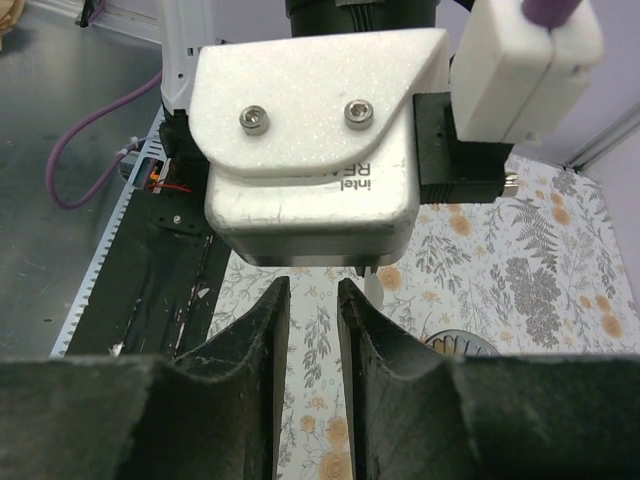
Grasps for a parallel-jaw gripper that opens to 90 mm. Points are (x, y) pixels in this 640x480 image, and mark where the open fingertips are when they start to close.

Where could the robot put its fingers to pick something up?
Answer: [[61, 131], [103, 158]]

